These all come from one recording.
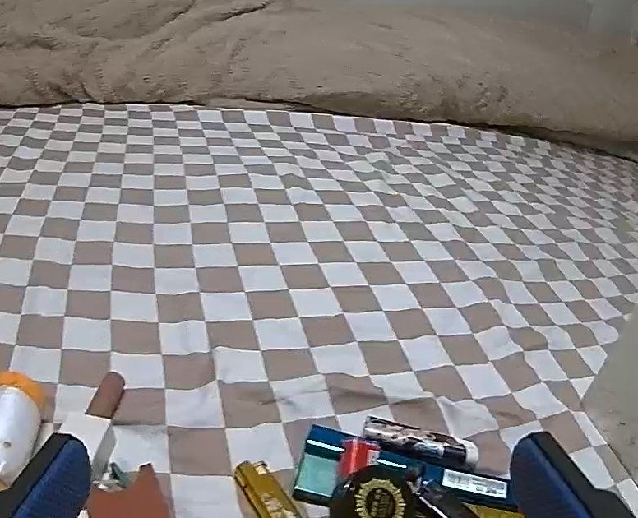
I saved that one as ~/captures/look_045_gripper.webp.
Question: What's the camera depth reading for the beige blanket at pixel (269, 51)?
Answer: Approximately 87.0cm.

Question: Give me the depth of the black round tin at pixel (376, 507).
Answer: Approximately 24.7cm.

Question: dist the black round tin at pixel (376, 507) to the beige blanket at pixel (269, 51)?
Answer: Just about 81.7cm.

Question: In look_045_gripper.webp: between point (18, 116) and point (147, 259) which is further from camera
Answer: Point (18, 116).

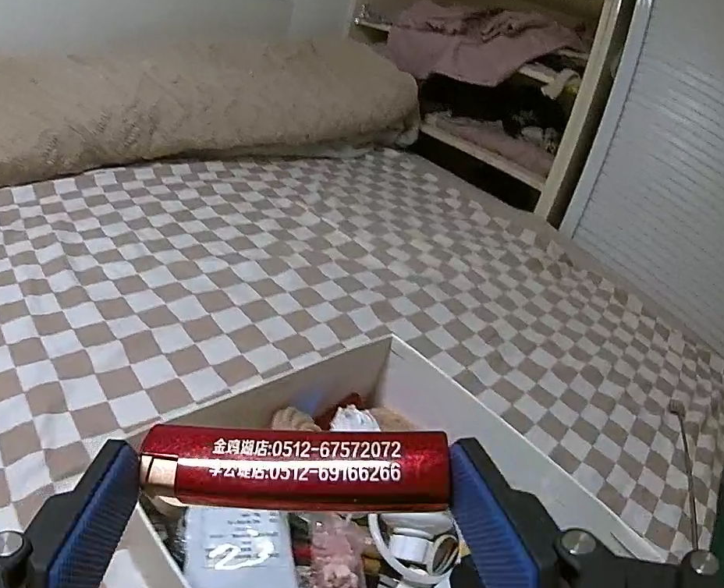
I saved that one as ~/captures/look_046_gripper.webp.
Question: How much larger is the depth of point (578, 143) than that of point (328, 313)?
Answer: 39.7cm behind.

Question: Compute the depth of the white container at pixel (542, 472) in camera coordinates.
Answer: Somewhere near 33.2cm.

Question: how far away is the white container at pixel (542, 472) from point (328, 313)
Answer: It comes to 35.0cm.

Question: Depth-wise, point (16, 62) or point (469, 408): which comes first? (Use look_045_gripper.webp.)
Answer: Point (469, 408), it seems.

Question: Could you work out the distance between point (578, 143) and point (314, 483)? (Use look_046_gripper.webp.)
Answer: Around 111.6cm, point to point.

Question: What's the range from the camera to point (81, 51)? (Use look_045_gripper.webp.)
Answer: About 74.0cm from the camera.

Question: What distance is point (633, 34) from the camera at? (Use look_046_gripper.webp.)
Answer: 84.9cm from the camera.

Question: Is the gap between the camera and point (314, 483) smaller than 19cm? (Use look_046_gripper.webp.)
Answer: Yes

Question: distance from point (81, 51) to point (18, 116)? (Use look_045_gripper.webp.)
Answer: Looks like 15.4cm.

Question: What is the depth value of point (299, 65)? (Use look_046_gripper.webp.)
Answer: About 110.5cm.

